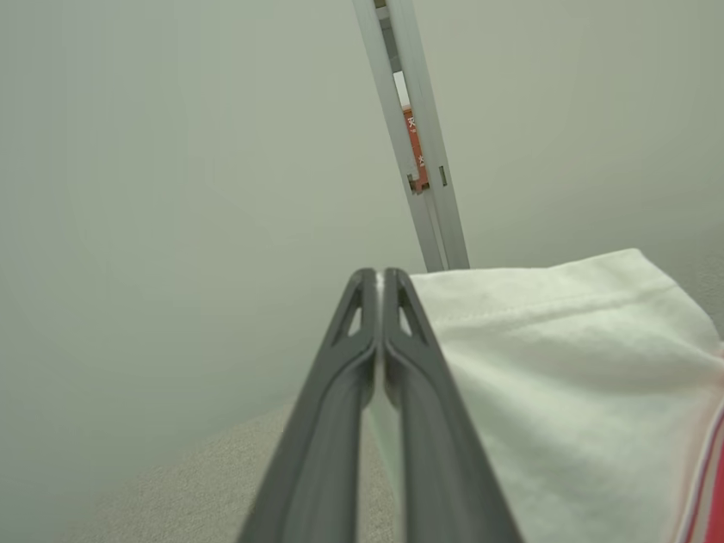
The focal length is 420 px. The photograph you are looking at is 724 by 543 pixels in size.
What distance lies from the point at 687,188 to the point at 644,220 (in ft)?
0.359

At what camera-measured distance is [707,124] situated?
767 mm

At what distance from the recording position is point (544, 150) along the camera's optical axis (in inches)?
28.26

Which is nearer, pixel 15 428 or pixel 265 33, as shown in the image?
pixel 265 33

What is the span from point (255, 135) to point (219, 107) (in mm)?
63

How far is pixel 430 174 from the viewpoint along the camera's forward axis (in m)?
0.694

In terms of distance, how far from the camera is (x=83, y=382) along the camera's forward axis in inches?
26.88

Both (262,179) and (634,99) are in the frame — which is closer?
(262,179)

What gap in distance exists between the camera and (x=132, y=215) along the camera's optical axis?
0.624 meters

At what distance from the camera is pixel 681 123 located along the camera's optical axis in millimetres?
754

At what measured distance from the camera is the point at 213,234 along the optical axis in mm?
656

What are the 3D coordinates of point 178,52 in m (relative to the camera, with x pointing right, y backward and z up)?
(-0.257, -0.573, 0.308)

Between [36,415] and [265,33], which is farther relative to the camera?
[36,415]

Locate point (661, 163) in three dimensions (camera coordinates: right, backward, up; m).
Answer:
(0.568, -0.773, 0.206)

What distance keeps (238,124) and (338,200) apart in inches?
7.46

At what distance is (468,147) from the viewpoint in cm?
69.1

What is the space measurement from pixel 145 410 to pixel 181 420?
62mm

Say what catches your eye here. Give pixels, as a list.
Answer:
- white cloth (572, 378)
